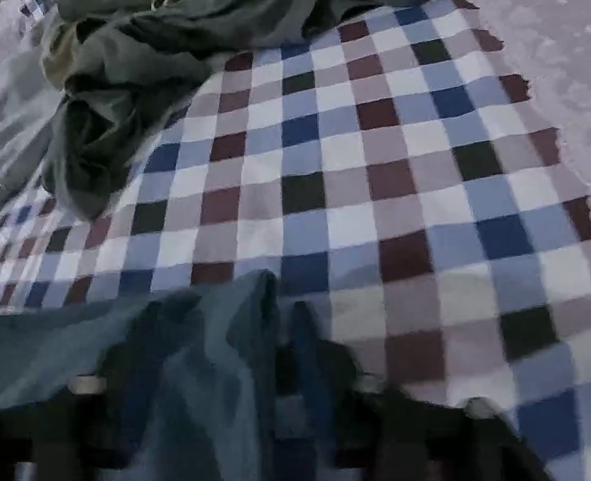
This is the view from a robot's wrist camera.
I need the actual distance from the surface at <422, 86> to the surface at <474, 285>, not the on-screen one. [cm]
13.2 cm
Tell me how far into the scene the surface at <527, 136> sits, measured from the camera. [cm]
17.6 cm
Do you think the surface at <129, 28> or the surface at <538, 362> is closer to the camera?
the surface at <538, 362>
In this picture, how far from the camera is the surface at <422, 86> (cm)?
21.7 cm
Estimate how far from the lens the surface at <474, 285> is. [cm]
15.1 cm
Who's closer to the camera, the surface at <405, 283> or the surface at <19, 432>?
the surface at <19, 432>
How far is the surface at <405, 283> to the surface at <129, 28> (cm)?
28.6 cm
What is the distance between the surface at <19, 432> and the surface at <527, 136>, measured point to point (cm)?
24.3 cm
